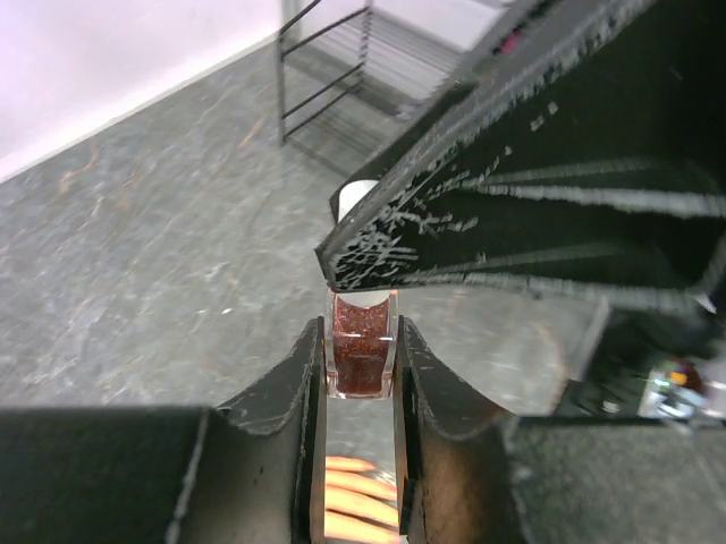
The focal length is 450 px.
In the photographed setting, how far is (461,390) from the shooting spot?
0.322ft

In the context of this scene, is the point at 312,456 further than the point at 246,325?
No

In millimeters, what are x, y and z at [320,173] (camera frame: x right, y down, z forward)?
(-70, -143, 638)

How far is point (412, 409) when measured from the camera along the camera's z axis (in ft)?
0.353

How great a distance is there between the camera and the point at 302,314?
509 mm

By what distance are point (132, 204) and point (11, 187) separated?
0.151 meters

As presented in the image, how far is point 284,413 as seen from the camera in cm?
8.1

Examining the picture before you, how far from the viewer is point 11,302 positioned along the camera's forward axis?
1.553 feet

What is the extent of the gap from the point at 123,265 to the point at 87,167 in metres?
0.180

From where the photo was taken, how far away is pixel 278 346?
483 mm

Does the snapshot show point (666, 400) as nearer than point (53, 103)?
Yes

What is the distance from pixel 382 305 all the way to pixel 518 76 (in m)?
0.066

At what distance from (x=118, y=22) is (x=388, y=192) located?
0.702 metres

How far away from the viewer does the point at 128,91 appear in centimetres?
66.9

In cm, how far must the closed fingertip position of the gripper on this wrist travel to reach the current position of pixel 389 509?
31.4

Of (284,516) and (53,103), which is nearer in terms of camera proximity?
(284,516)

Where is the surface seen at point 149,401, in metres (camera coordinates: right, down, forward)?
(-0.216, 0.126, 0.433)

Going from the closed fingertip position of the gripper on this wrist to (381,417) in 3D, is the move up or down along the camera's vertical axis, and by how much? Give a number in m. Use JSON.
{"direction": "down", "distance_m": 0.129}

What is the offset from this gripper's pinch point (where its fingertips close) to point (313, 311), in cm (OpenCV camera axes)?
(-6.2, 2.5, 36.3)

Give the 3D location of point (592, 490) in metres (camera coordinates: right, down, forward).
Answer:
(0.018, 0.017, 0.035)

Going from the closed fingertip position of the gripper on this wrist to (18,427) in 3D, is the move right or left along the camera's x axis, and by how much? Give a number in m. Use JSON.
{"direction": "left", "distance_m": 0.024}

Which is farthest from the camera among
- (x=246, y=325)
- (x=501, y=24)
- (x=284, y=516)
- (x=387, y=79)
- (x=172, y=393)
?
(x=387, y=79)

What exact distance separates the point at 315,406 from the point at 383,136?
63.3 cm

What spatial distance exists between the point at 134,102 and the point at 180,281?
0.346m

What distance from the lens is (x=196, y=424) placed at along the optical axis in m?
0.041

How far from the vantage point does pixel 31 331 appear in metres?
0.458

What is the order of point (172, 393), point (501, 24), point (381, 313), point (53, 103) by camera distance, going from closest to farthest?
point (501, 24), point (381, 313), point (172, 393), point (53, 103)
